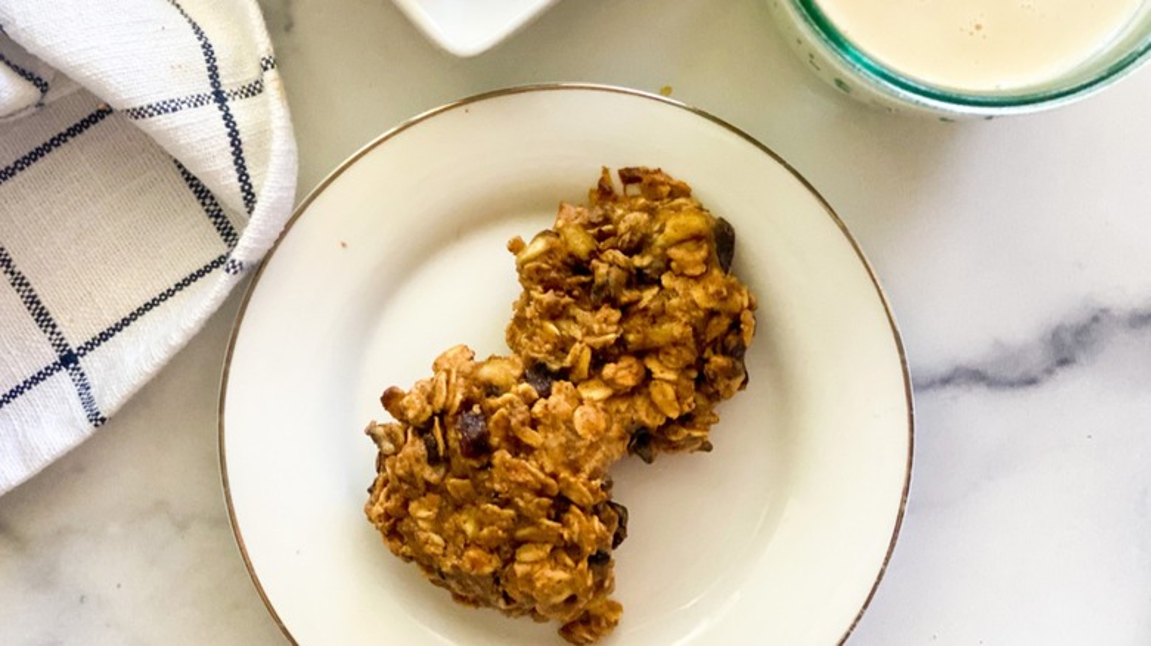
the oatmeal cookie near [636, 307] aperture needed (mm):
67
camera-to-oatmeal cookie near [636, 307] distance (mm):
401
